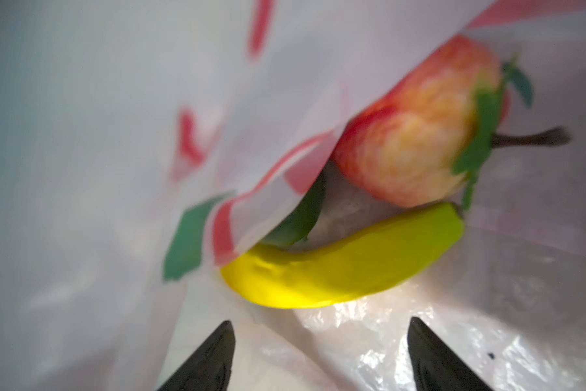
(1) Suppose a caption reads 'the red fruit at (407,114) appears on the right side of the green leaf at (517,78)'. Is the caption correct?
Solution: no
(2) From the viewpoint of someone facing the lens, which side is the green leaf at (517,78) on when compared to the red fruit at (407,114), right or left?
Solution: left
